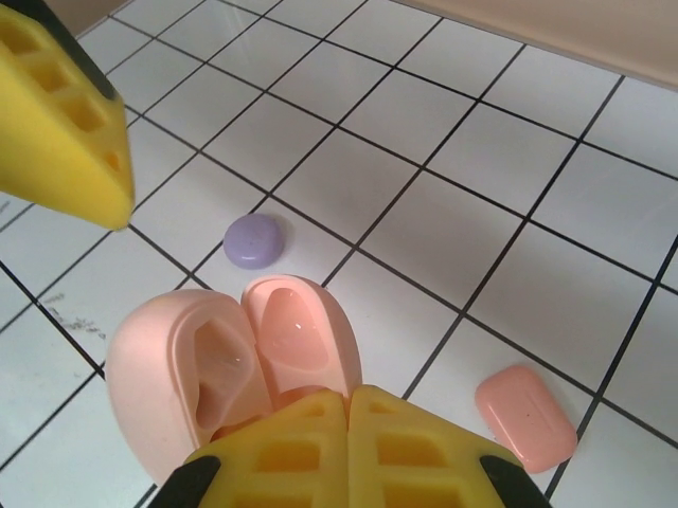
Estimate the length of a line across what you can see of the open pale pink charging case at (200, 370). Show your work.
True size ≈ 5.1 cm
Opposite edges: (114, 411), (339, 307)
Apparent size = √((339 − 114)² + (411 − 307)²) = 248 px
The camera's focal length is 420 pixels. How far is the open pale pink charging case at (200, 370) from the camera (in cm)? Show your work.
Depth = focal length × true size ÷ apparent size = 420 × 5.1 ÷ 248 = 8.6 cm
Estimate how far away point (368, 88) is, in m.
0.435
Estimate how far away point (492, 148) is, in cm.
37.8
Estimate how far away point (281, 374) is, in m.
0.090
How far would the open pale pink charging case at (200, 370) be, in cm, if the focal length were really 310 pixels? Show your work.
Depth = focal length × true size ÷ apparent size = 310 × 5.1 ÷ 248 = 6.4 cm
